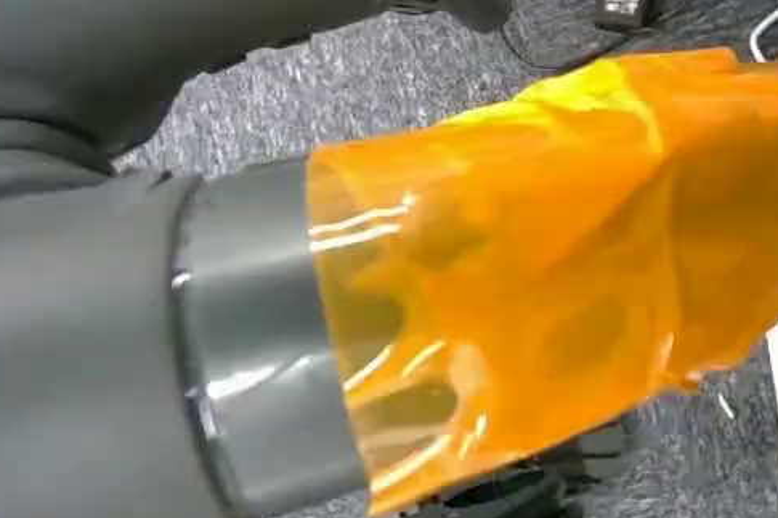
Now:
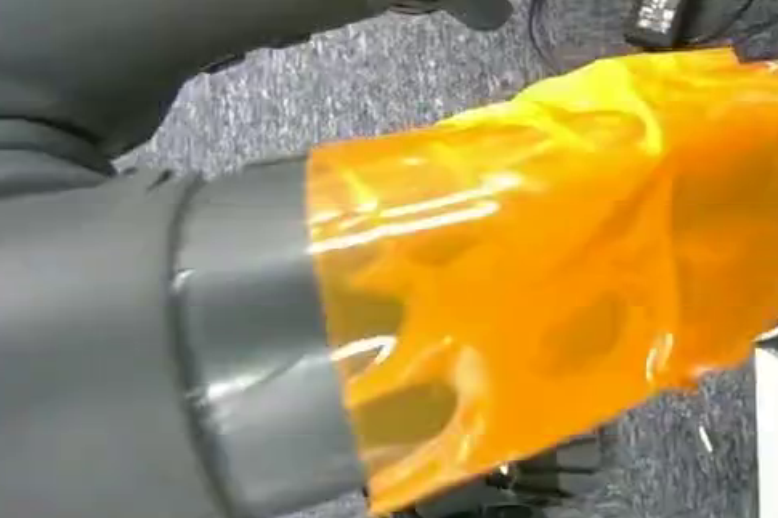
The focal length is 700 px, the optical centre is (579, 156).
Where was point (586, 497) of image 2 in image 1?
[616, 481]
